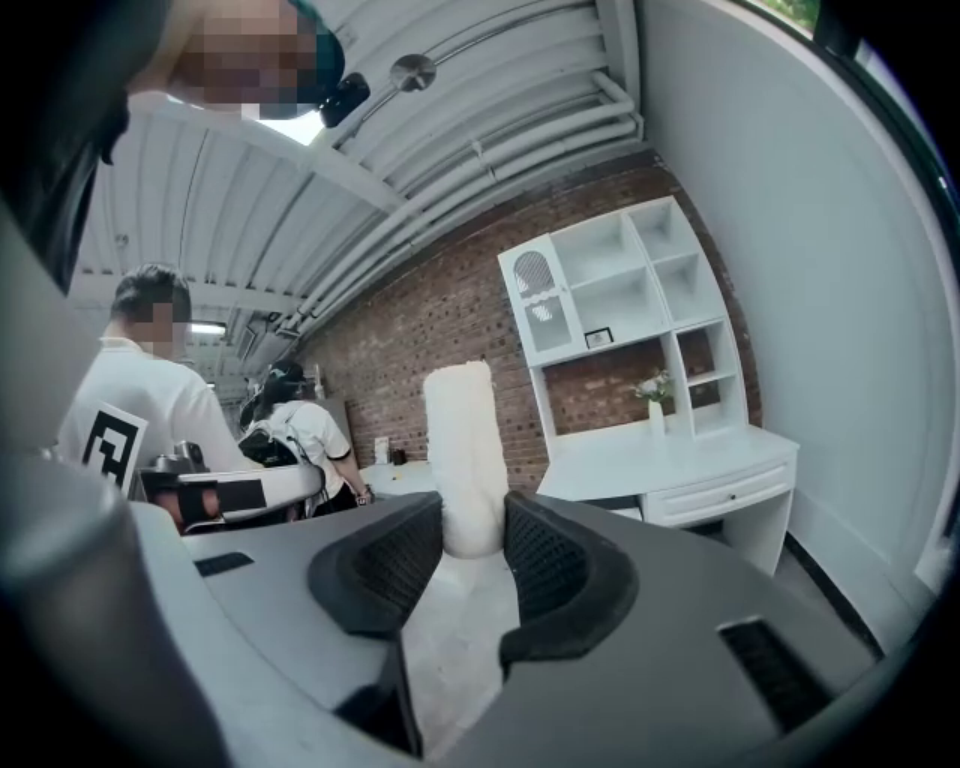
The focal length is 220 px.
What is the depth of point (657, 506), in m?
0.573
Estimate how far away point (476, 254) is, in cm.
159.2
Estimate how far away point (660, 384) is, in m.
0.918
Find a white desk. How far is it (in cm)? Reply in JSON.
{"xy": [675, 449], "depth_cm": 77.8}
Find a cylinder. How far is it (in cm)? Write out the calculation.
Location: (464, 452)
Edge pixels: (430, 466), (503, 455)
Apparent size = sqrt((503 - 430)^2 + (466 - 455)^2) = 74 px
Physical size ≈ 3.6 cm
Distance = focal length * physical size / apparent size = 220 * 3.6 / 74 = 10.7 cm
